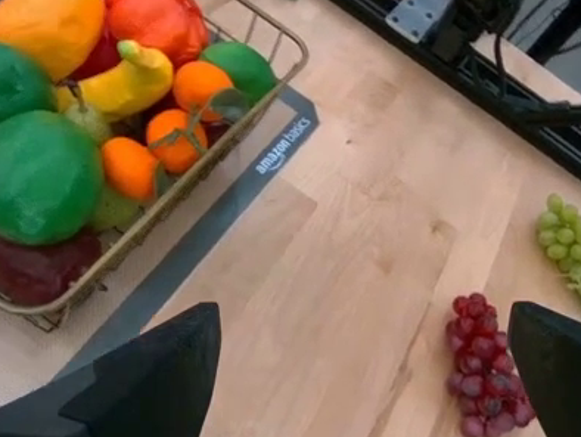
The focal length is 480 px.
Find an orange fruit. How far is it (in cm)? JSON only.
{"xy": [131, 164], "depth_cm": 30.5}
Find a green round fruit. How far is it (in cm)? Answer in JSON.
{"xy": [33, 176], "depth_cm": 25.1}
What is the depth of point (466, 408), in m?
0.40
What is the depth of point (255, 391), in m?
0.36
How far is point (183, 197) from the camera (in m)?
0.40
